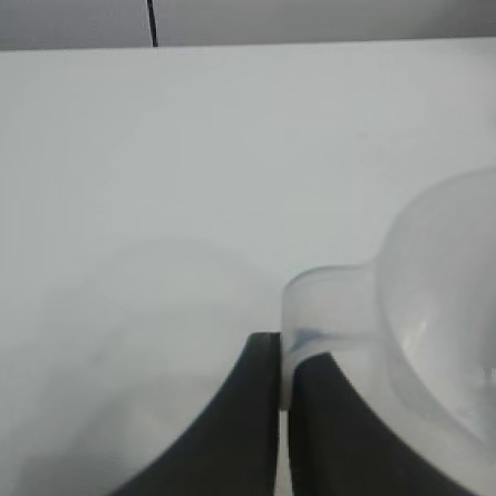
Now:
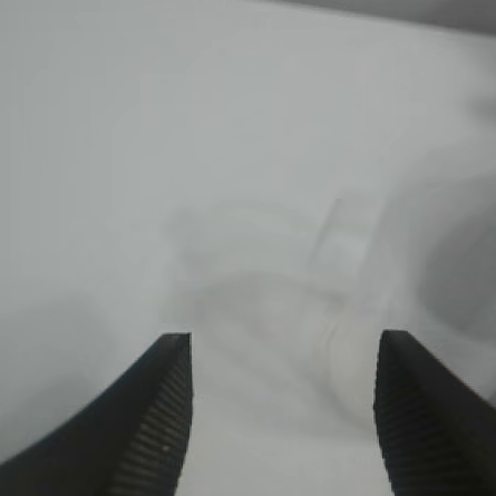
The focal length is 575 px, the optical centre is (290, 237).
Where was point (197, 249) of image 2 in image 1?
[177, 391]
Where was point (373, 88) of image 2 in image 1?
[377, 128]
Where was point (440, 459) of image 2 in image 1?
on the gripper
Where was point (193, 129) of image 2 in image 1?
[164, 222]
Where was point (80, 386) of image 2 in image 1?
out of view
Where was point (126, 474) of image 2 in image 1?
on the gripper
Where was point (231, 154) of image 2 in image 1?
[212, 247]
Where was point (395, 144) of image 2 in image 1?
[412, 197]
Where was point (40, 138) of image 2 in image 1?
out of view
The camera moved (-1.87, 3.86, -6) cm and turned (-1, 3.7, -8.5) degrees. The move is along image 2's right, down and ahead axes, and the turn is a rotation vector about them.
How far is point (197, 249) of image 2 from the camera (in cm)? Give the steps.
Same point in image 1: (177, 391)
Lens distortion: small
Corrected for the turn = (177, 391) rotated by (1, -3.7, 8.5) degrees = (117, 361)
Parallax in y = 361 - 249 = 112 px
Pixels from centre = 361 - 237 = 124 px
Depth = (focal length × move down - pixels from centre × move ahead) / parallax = (575 × 3.86 - 124 × (-6)) / 112 = (2219.5 - (-744)) / 112 = 2963.5 / 112 = 26.5 cm
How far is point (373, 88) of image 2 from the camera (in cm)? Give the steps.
Same point in image 1: (377, 128)
Lens distortion: small
Corrected for the turn = (377, 128) rotated by (1, -3.7, 8.5) degrees = (355, 130)
Parallax in y = 130 - 88 = 42 px
Pixels from centre = 130 - 237 = -107 px
Depth = (focal length × move down - pixels from centre × move ahead) / parallax = (575 × 3.86 - (-107) × (-6)) / 42 = (2219.5 - 642) / 42 = 1577.5 / 42 = 37.6 cm
